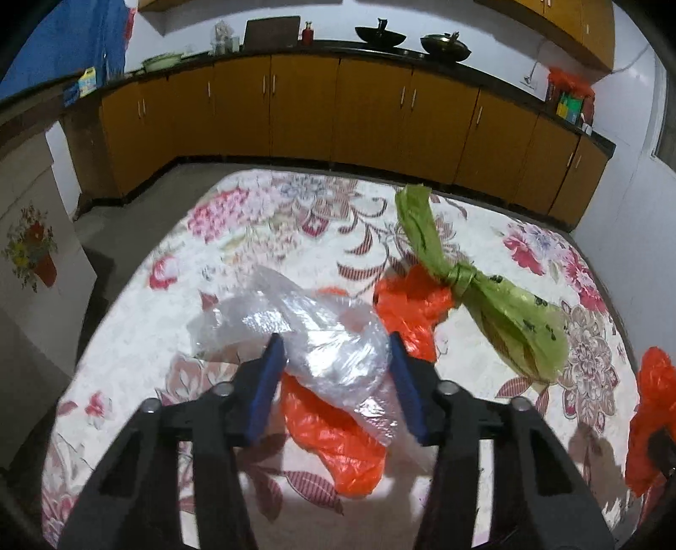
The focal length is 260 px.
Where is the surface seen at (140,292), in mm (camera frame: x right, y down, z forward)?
(-162, 13, 169)

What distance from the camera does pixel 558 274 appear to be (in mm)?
231

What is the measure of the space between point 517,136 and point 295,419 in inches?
66.78

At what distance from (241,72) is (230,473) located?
166.6 cm

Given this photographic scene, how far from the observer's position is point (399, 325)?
0.132m

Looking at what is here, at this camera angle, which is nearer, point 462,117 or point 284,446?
point 284,446

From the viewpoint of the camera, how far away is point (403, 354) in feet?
0.316

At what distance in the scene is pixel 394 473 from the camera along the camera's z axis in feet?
0.347

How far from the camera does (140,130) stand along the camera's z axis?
40.91 inches

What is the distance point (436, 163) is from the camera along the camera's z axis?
1.333m

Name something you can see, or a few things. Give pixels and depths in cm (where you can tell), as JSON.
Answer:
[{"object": "crumpled clear plastic bag", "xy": [312, 334]}, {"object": "orange bag", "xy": [338, 435], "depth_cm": 10.8}, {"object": "knotted green bag", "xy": [499, 305], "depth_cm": 15.4}]

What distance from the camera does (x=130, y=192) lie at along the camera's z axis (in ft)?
3.786

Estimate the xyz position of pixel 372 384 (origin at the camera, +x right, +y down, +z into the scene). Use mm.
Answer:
(15, 44, 98)

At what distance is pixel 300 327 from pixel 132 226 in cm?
141.2

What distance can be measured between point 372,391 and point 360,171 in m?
1.549

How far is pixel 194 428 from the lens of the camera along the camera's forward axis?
5.5 centimetres

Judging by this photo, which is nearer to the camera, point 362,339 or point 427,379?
point 427,379

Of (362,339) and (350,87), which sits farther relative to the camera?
(350,87)
